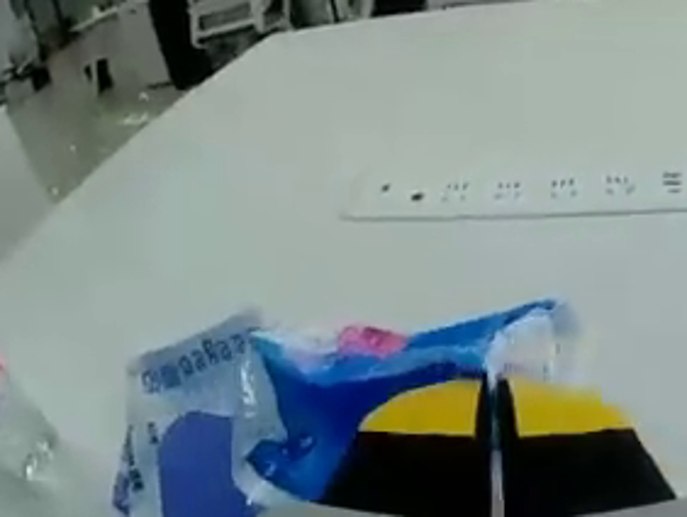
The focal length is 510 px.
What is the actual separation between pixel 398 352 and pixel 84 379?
0.992 feet

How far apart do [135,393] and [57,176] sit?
356.6 centimetres

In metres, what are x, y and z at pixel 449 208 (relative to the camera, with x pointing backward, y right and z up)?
(-0.381, 0.080, 0.038)

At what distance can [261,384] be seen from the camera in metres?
0.286

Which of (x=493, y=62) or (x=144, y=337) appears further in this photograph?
(x=493, y=62)

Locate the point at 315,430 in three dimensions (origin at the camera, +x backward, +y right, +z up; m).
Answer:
(-0.182, -0.013, -0.063)

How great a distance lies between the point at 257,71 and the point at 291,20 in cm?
243.4

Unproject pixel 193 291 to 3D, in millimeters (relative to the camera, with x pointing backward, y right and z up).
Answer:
(-400, -120, -29)

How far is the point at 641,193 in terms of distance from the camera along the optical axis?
0.321 metres

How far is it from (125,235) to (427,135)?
33.0cm

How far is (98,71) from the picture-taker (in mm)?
4564

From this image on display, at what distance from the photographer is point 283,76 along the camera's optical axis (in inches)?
29.68

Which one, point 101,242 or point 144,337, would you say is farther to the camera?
point 101,242

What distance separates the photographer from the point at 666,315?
24.2 centimetres

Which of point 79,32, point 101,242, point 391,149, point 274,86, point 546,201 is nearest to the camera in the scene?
point 546,201

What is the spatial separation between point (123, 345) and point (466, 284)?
26.4cm

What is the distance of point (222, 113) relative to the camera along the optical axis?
0.701m

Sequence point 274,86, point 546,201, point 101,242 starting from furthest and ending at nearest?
point 274,86 → point 101,242 → point 546,201

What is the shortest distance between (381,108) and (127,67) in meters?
4.665

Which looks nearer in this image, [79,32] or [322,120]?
[322,120]

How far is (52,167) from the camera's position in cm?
344.7

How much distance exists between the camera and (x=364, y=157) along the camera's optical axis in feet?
1.585

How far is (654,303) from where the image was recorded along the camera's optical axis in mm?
252
